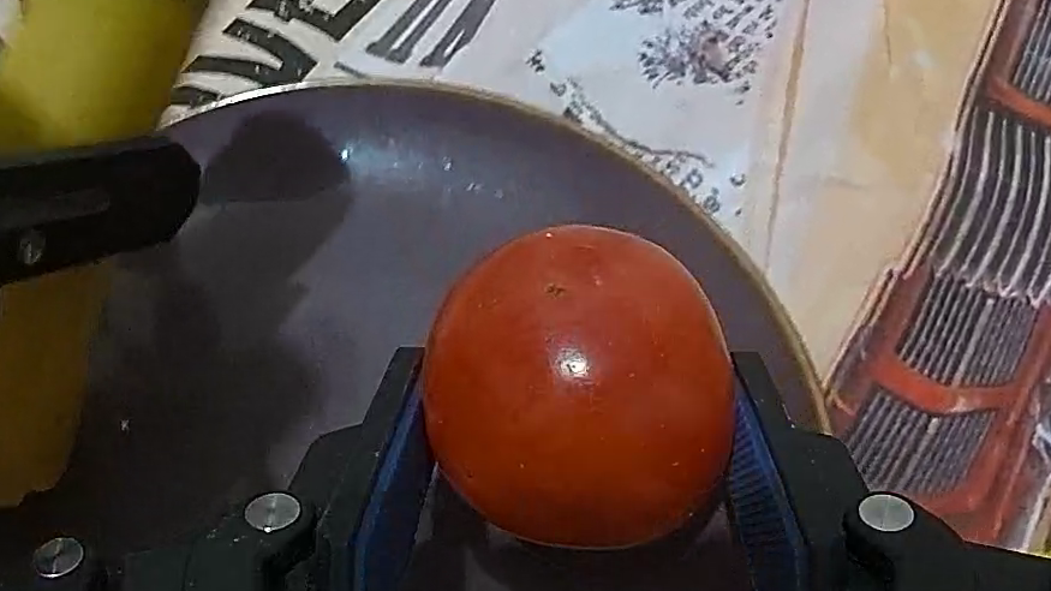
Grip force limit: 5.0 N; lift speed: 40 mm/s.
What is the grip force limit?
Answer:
5.0 N
Would the tomato near (579, 384) go between two walls 7.2 cm apart? (yes/no)
Answer:
yes
Pick the nearer of the tomato near (579, 384) and the dark plate near (475, 166). Tell me briefly.
Answer:
It looks like the tomato is nearer.
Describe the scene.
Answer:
A black gripper with blue inner pads has its jaws on either side of a red tomato over a dark plate. The plate rests on a colourful printed cloth or sheet with lettering and pictures. Something yellow and a black part are visible at the left.
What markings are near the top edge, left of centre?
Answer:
There are large black printed letters on a pale background.
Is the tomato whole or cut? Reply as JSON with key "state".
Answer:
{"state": "whole"}
